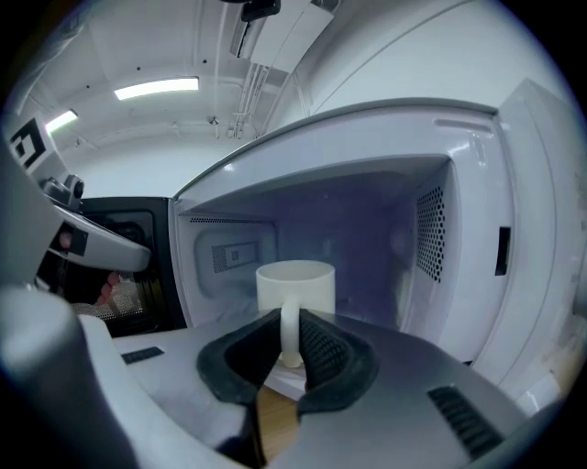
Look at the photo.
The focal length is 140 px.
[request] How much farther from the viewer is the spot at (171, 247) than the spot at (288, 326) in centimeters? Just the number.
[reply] 7.3
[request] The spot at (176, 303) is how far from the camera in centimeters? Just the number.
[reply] 16.8
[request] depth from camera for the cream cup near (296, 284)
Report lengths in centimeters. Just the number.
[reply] 10.9
